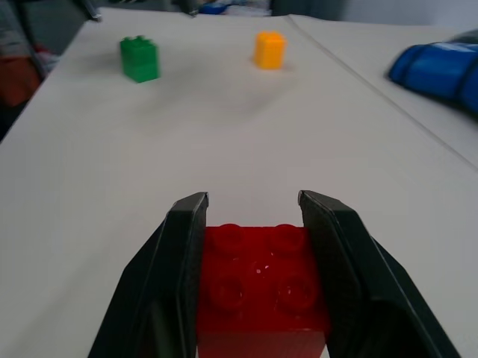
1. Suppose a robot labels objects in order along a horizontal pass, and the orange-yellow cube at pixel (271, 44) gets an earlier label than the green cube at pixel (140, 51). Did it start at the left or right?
Right
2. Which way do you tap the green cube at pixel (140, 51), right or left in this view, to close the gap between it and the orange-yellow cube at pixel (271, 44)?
Right
